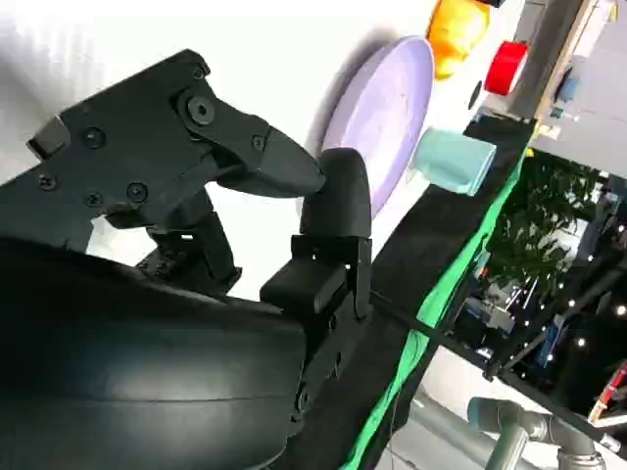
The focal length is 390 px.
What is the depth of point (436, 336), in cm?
88.3
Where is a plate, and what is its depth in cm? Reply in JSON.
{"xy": [382, 107], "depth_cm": 37.6}
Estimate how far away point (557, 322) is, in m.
4.853
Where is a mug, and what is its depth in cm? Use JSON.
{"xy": [452, 162], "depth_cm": 52.6}
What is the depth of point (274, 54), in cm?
21.7
